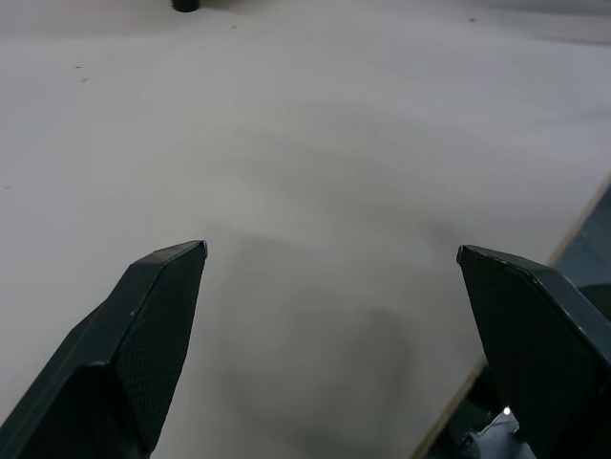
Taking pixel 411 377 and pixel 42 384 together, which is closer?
pixel 42 384

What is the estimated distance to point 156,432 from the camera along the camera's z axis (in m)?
0.07

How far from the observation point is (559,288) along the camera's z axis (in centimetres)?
6.8

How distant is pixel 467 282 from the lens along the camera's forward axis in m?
0.09

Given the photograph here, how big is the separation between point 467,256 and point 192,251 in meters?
0.07

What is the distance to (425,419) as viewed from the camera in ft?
0.32

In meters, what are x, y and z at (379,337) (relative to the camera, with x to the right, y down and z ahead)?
(0.021, 0.030, 0.106)

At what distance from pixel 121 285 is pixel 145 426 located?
0.081 ft

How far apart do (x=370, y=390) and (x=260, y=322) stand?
3.5cm

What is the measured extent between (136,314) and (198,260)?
2.9 centimetres

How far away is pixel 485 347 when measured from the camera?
3.17 inches

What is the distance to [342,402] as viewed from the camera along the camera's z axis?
0.10m

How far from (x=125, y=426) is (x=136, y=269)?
2.8 centimetres

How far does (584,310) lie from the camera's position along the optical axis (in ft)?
0.21

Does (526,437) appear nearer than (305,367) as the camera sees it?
Yes

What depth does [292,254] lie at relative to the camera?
120 mm

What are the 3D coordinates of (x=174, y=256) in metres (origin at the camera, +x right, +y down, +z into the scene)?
(-0.028, 0.005, 0.079)

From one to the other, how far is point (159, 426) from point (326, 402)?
0.04 metres

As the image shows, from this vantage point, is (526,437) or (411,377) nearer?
(526,437)

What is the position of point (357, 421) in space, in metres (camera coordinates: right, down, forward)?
(0.013, 0.048, 0.095)

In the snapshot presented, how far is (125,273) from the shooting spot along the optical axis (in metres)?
0.07
